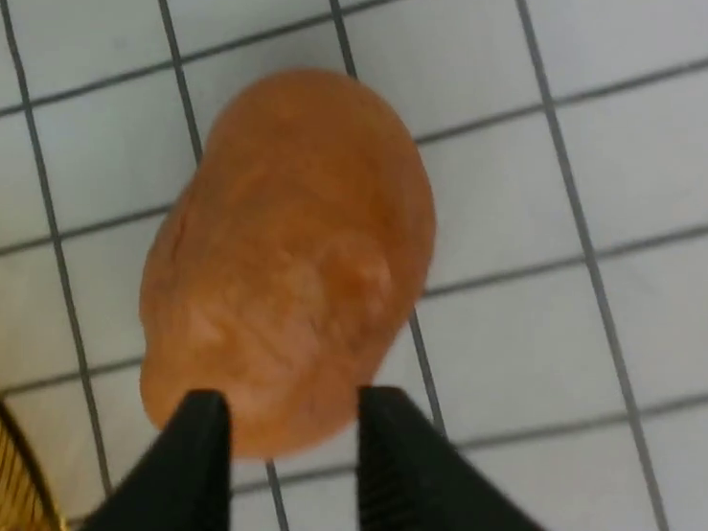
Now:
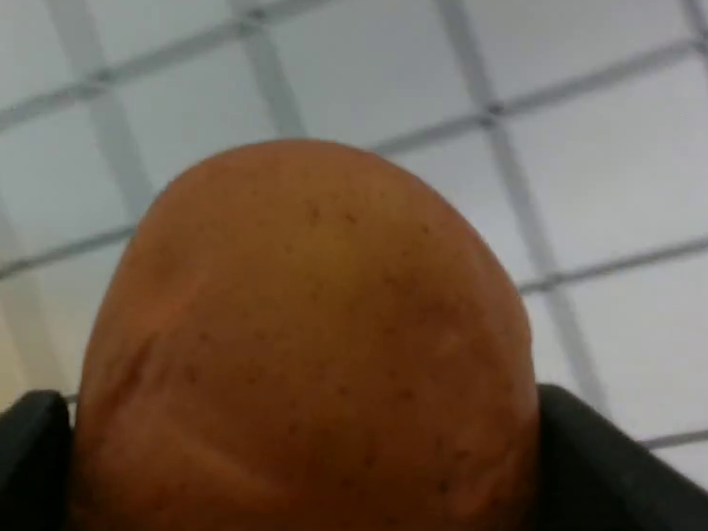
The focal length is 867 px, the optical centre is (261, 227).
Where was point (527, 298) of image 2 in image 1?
hidden
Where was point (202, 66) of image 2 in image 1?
out of view
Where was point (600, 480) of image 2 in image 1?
on the gripper
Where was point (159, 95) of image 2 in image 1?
out of view
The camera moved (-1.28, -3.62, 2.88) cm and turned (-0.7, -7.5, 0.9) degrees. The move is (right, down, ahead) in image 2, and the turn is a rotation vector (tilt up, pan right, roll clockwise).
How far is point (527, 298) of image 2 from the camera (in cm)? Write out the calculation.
Match in image 1: hidden, so can't triangulate
Estimated depth ~ 20.8 cm
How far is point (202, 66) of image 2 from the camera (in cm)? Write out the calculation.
Match in image 1: out of view, so can't triangulate
Estimated depth ~ 22.8 cm
